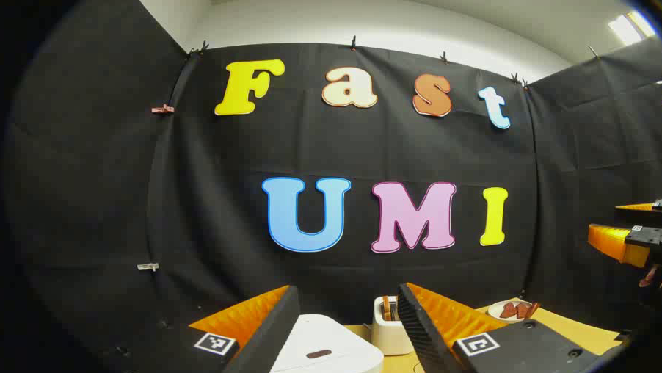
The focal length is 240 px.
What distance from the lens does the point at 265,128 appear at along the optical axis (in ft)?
2.91

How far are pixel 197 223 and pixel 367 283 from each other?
714mm

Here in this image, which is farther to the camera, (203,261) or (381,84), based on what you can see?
(381,84)

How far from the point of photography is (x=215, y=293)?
794 millimetres

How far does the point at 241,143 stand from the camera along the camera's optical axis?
874mm

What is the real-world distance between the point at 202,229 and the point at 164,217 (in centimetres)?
19.4

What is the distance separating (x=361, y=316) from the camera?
31.85 inches

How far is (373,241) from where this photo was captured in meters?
0.85

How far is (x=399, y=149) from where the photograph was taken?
889 millimetres

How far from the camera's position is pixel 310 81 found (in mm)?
916

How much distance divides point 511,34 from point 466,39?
0.52 meters

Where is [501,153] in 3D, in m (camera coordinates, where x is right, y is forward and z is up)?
(0.789, 0.875, 0.171)

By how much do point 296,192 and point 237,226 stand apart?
0.27 m

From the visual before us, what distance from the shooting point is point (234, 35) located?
3.149 feet

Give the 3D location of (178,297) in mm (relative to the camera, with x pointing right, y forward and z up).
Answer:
(-659, 745, -541)

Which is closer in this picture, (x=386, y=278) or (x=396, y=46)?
(x=386, y=278)

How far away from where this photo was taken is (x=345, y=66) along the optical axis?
3.017 feet

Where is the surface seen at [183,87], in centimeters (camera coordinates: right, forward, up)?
(-72.4, 87.7, 52.7)

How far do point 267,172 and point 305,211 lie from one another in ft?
0.72

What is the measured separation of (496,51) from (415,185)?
112.6cm
